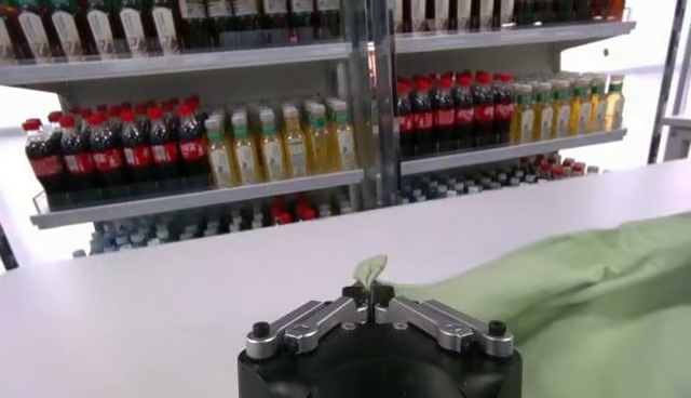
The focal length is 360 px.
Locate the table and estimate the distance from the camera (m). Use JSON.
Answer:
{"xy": [162, 314], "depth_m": 0.341}

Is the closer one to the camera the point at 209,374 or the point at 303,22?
the point at 209,374

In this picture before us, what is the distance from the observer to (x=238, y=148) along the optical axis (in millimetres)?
992

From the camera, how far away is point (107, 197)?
3.149ft

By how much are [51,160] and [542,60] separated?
177.2 cm

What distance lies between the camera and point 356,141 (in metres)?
1.070

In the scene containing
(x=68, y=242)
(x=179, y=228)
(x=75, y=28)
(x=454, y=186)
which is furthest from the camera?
(x=68, y=242)

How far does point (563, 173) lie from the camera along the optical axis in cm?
122.8

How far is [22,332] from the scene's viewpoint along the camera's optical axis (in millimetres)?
331

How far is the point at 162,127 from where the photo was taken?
3.093 ft

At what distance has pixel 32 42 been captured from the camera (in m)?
0.846

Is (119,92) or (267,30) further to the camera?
(119,92)

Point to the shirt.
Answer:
(561,303)

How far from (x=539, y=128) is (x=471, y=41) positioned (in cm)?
38.2

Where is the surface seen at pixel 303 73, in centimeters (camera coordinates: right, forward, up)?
(-15.1, 129.5, 47.8)

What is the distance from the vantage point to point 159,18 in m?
0.888

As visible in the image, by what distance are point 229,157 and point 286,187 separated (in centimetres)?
17.9

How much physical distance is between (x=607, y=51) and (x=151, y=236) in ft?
5.588

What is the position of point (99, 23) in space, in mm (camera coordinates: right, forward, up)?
(-602, 864, 443)
